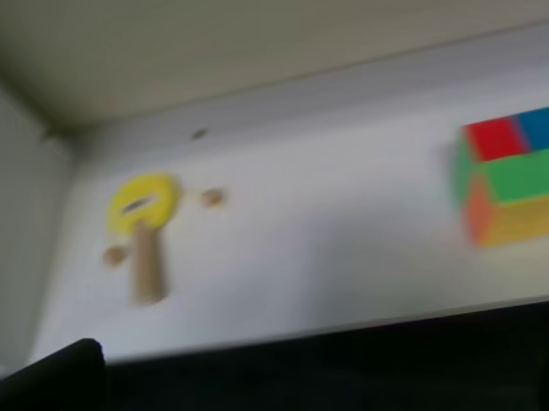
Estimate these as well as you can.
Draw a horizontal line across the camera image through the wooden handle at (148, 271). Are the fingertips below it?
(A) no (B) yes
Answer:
B
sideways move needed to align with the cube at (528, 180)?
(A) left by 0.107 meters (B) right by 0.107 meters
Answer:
B
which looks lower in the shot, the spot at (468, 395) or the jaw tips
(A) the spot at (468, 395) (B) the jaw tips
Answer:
A
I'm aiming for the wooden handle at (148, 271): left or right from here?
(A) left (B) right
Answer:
A
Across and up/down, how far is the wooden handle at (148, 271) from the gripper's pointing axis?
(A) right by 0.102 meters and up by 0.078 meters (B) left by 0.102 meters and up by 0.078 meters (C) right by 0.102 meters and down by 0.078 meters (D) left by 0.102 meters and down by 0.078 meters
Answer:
D
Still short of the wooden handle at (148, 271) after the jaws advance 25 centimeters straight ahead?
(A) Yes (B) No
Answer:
B
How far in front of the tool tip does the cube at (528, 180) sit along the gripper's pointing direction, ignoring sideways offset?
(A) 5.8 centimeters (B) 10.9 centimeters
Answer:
B
